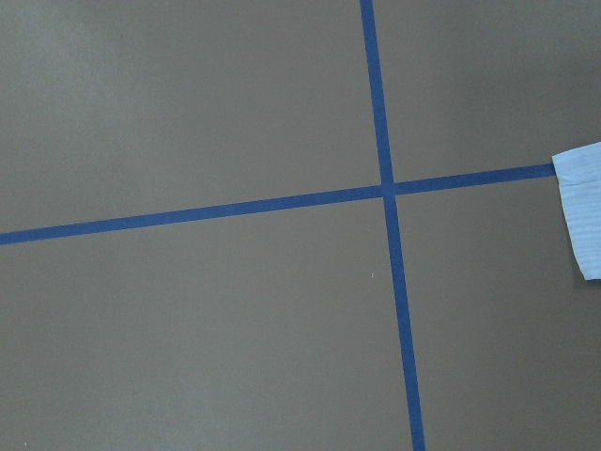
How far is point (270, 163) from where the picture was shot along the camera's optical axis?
363 mm

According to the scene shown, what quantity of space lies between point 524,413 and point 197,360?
26.8 cm

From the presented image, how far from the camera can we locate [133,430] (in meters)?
0.376

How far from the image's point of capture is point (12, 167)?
38.6 cm

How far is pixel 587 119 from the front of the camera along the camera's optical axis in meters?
0.338

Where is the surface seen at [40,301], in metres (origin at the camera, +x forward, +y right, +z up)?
(0.383, -0.229, -0.064)

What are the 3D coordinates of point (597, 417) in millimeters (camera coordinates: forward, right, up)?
(339, 232, -148)

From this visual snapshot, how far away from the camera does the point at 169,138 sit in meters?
0.372

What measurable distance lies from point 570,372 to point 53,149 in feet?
1.529

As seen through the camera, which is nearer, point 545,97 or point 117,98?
point 545,97

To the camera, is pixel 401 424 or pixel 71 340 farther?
pixel 71 340

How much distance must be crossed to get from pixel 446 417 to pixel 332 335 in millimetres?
111

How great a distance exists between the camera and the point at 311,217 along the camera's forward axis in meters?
0.360

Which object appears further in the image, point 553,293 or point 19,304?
point 19,304

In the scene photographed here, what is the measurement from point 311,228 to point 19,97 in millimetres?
284

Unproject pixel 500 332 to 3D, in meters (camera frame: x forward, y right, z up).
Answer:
(0.346, 0.158, -0.082)

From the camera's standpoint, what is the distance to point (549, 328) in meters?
0.342

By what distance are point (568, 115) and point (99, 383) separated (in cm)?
44.6

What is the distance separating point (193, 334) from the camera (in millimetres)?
371

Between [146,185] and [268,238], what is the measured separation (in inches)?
4.52

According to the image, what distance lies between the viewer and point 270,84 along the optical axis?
0.363 metres
